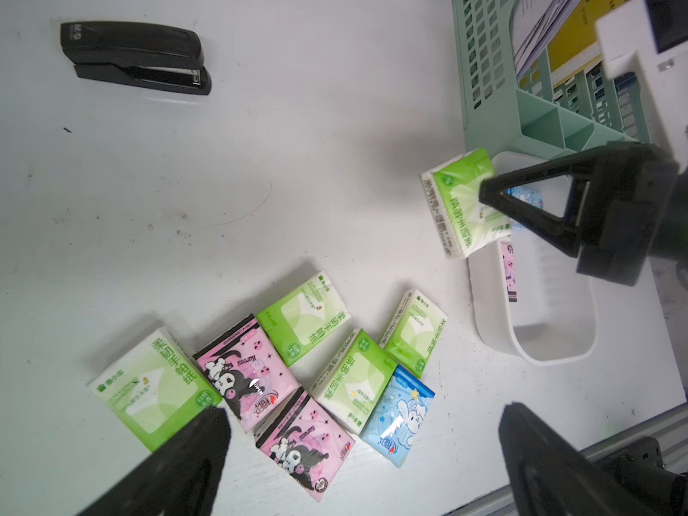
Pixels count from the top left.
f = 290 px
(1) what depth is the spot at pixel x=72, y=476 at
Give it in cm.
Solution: 22.6 cm
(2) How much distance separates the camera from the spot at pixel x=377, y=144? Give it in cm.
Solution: 36.7 cm
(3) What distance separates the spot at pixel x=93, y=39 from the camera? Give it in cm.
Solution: 25.0 cm
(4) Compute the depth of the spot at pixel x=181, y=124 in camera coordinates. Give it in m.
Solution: 0.294 m
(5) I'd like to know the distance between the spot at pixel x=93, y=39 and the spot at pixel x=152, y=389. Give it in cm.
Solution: 26.6 cm
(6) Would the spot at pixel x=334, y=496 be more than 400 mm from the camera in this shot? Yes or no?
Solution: no
